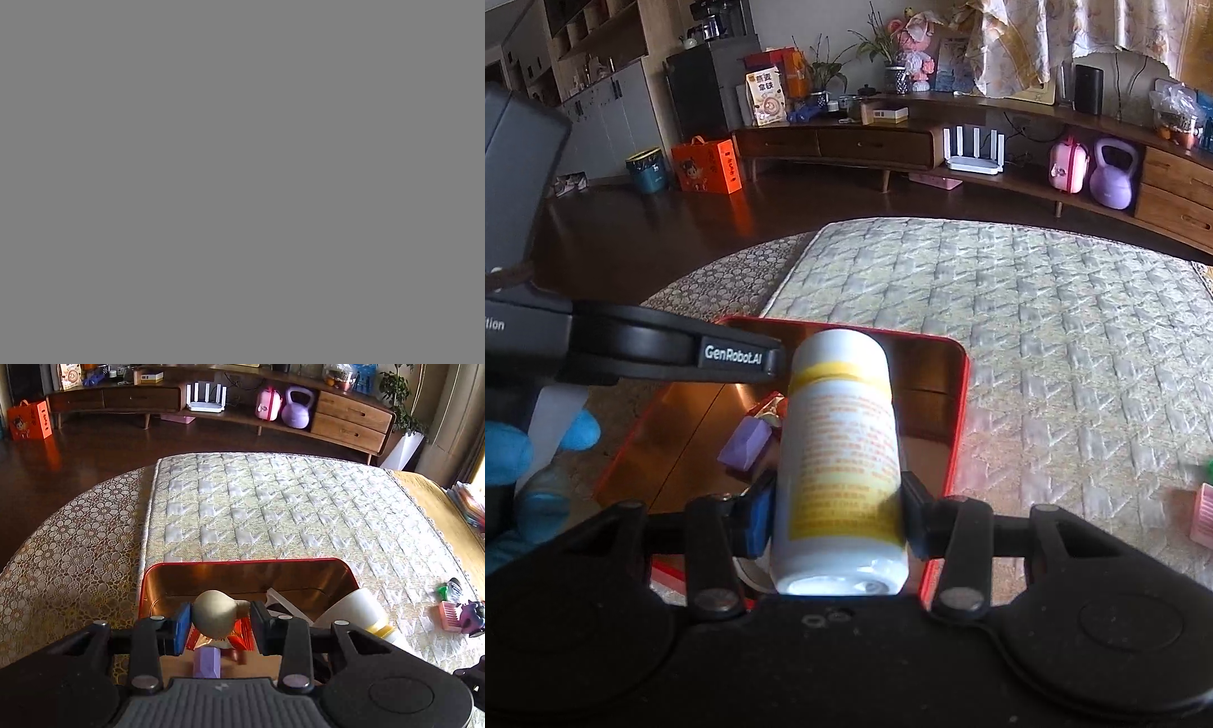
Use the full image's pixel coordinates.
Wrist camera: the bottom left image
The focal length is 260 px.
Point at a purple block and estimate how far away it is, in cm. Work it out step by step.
Location: (207, 662)
Edges: (193, 661), (221, 662)
Size in the image = √((221 - 193)² + (662 - 661)²) = 28 px
Real size ≈ 2.2 cm
Distance from the camera = focal length × real size / size in the image = 260 × 2.2 / 28 = 20.4 cm
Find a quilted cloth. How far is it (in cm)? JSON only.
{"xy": [292, 507], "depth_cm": 37.2}
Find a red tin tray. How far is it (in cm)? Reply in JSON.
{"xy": [244, 562], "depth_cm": 21.2}
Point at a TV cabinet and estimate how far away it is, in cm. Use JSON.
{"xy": [243, 418], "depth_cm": 151.0}
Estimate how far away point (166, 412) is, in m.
1.520
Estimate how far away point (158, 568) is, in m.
0.204
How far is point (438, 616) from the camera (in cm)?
24.9
